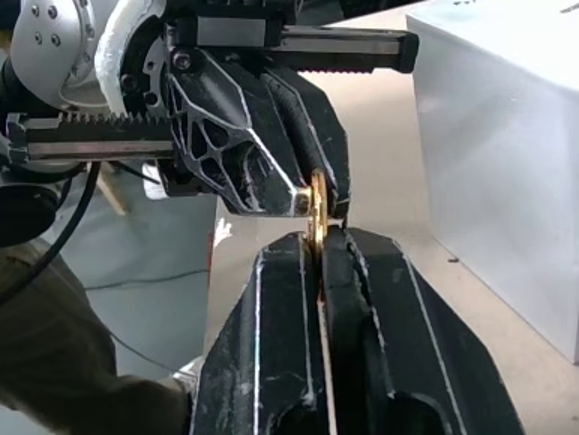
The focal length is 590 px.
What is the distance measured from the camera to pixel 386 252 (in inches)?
3.20

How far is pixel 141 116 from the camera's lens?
17.7 centimetres

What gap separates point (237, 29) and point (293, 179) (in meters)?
0.07

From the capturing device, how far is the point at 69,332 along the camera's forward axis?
769 millimetres

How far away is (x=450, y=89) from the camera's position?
0.28 m

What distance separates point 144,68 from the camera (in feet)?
0.57

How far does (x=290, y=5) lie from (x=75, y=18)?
12.7 centimetres

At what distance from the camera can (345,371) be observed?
7.1 centimetres

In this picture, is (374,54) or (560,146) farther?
(560,146)

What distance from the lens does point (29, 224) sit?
1.153 ft

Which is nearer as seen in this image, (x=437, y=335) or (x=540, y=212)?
(x=437, y=335)

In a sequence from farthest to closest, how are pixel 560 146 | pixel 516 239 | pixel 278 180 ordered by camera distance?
pixel 516 239 → pixel 560 146 → pixel 278 180

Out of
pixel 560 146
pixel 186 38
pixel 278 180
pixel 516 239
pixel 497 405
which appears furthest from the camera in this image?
pixel 516 239

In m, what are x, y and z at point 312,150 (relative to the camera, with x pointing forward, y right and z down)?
(0.114, 0.004, -0.013)

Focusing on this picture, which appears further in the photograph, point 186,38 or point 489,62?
point 489,62

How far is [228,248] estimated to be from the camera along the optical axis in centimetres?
40.4

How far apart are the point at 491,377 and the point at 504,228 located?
0.754ft

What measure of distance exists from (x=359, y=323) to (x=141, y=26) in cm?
13.0

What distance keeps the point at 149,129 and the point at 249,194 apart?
6.5 centimetres

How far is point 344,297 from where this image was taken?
7.4 cm

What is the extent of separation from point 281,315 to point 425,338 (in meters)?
0.02

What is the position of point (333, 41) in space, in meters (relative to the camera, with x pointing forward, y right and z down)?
(0.176, 0.013, -0.052)

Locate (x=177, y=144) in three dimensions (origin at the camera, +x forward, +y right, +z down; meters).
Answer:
(0.163, -0.031, -0.020)
